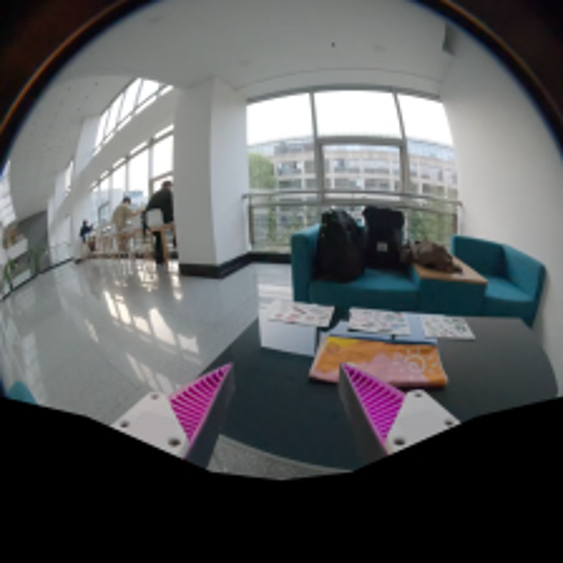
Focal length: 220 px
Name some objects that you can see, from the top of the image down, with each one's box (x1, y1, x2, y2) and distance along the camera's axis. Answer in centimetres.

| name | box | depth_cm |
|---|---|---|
| black backpack | [362, 206, 405, 269] | 136.1 |
| black backpack | [314, 209, 364, 282] | 111.3 |
| wooden chair | [146, 209, 173, 264] | 289.4 |
| wooden chair | [128, 214, 153, 266] | 380.6 |
| brown bag | [405, 241, 462, 274] | 96.9 |
| sticker sheet | [269, 302, 334, 327] | 79.4 |
| sticker sheet | [349, 309, 410, 334] | 69.9 |
| sticker sheet | [420, 314, 475, 339] | 61.7 |
| blue folder | [327, 314, 437, 344] | 58.1 |

